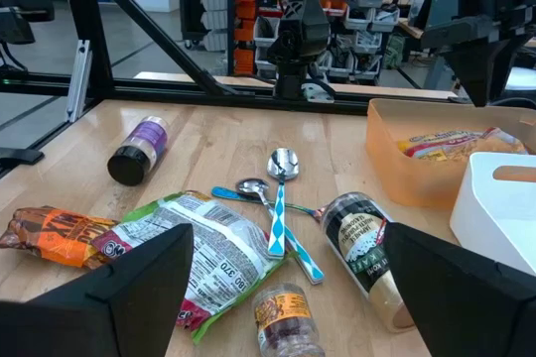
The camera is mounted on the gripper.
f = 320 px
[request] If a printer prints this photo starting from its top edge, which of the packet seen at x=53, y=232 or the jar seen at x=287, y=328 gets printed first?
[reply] the packet
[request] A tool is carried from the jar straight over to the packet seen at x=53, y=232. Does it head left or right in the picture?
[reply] left
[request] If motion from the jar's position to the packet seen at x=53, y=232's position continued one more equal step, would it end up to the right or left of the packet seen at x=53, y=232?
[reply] left
